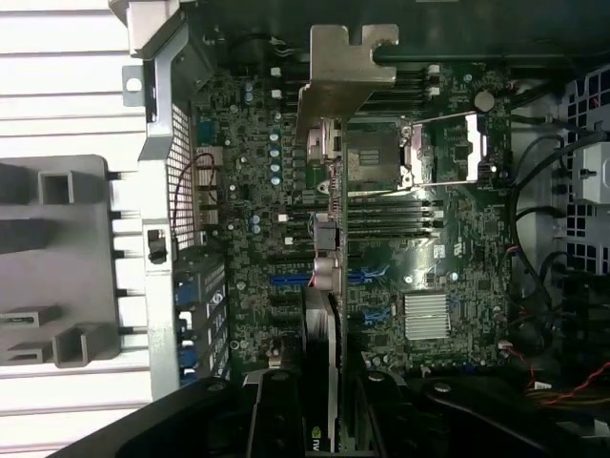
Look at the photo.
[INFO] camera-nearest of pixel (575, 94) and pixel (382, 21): pixel (382, 21)
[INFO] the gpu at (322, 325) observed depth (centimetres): 13.0
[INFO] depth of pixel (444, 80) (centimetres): 35.9
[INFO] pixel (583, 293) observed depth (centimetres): 30.7
